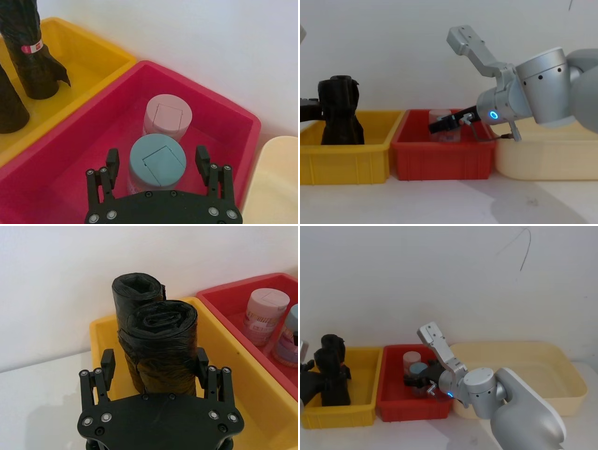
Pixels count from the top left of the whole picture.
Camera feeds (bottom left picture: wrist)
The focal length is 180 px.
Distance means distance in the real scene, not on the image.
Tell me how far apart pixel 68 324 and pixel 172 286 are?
0.587 feet

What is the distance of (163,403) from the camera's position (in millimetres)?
108

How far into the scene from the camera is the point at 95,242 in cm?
22.4

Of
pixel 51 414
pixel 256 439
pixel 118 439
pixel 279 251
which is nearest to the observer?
pixel 118 439

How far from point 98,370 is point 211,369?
92mm

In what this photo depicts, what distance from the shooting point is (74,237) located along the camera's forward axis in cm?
21.4

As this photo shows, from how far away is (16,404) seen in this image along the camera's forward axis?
10.74 inches

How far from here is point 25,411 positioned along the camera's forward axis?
264mm

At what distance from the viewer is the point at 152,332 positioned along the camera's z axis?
0.436 feet

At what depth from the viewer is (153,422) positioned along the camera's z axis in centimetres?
9.7

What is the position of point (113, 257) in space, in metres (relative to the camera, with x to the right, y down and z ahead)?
(-0.047, -0.107, 0.242)

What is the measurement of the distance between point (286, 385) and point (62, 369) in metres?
0.319

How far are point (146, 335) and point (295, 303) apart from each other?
1.080 ft

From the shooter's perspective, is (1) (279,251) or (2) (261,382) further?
(1) (279,251)

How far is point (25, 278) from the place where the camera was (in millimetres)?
230

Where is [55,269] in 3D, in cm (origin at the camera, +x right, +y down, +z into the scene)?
(-11.8, -8.8, 23.1)

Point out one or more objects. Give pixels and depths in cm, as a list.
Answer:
- garbage bag (160,347): 13.1 cm

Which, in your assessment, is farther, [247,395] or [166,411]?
[247,395]
